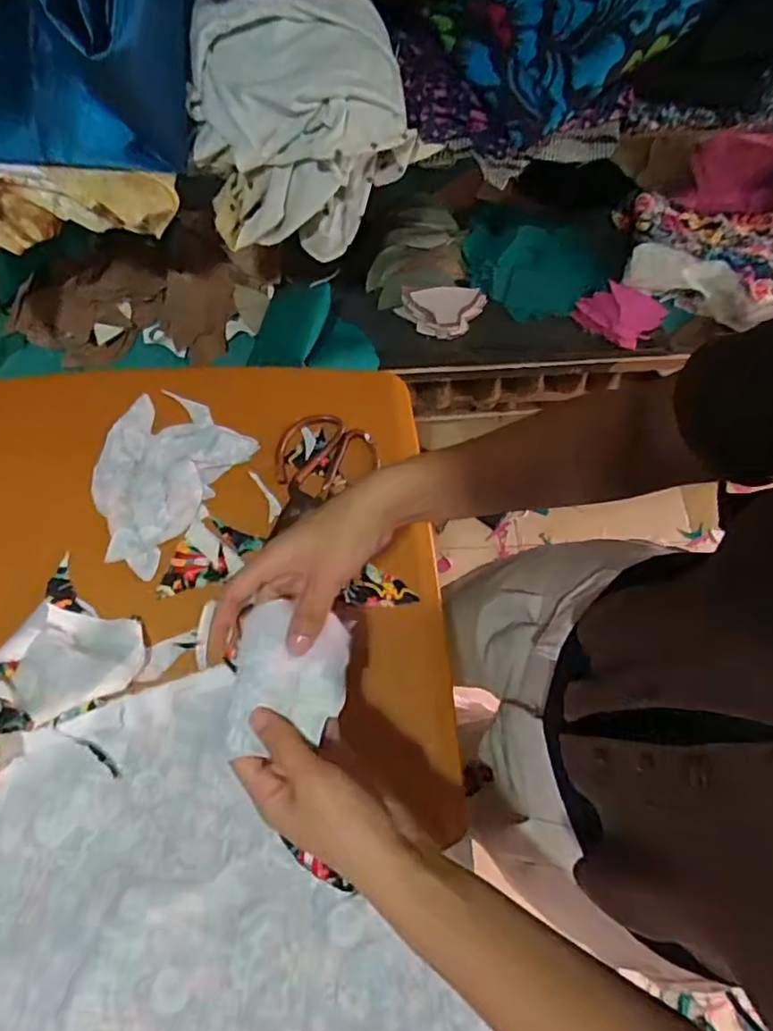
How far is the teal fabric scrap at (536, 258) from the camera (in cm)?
83.2
